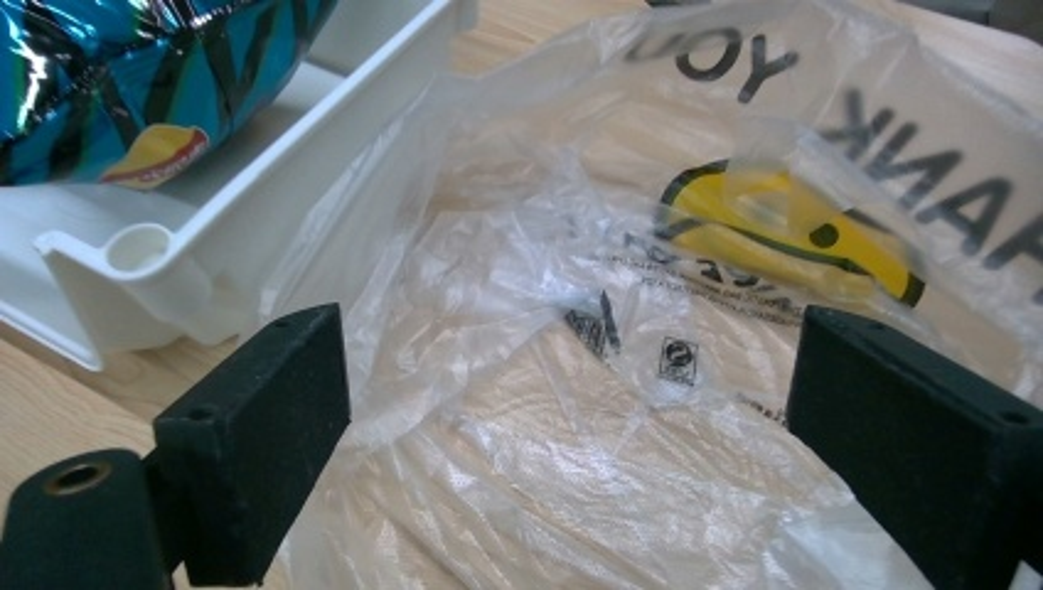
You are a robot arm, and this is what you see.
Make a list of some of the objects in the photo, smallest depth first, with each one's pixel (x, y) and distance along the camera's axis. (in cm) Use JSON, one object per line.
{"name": "white plastic bin", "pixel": [87, 271], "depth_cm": 14.7}
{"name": "blue snack bag", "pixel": [121, 92], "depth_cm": 17.5}
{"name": "clear plastic bag", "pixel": [574, 283], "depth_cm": 23.5}

